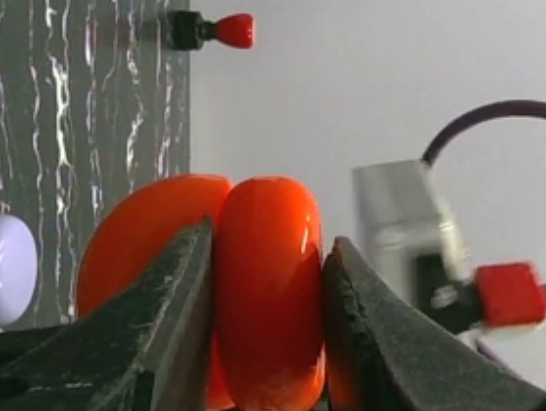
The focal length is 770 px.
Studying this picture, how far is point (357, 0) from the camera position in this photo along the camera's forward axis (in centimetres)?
84.6

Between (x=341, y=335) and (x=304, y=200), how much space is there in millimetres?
45

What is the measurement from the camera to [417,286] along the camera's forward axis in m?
0.228

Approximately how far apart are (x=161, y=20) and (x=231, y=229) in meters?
0.589

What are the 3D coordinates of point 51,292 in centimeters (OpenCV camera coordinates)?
(-12.7, 4.9, 44.5)

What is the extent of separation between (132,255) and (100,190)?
0.385 metres

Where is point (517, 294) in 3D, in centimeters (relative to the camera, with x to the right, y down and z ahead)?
(7.1, 2.6, 22.6)

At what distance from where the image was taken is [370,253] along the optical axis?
231 millimetres

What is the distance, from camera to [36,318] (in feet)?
1.388

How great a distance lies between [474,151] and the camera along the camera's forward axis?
2.809 feet

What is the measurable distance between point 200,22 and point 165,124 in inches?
4.48

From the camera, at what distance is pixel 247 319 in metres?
0.132

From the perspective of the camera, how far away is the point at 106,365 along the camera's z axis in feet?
0.277

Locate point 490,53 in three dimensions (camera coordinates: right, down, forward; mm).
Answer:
(241, -168, 839)

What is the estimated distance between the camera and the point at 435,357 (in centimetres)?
8.7

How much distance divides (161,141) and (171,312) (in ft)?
2.018

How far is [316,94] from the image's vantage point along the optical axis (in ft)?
2.837
